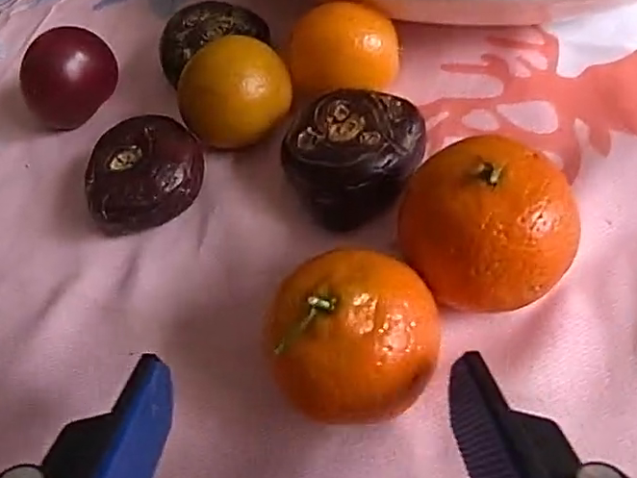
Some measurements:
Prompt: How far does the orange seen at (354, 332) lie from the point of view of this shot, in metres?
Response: approximately 0.118 metres

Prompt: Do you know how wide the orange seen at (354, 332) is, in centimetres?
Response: approximately 3.8 centimetres

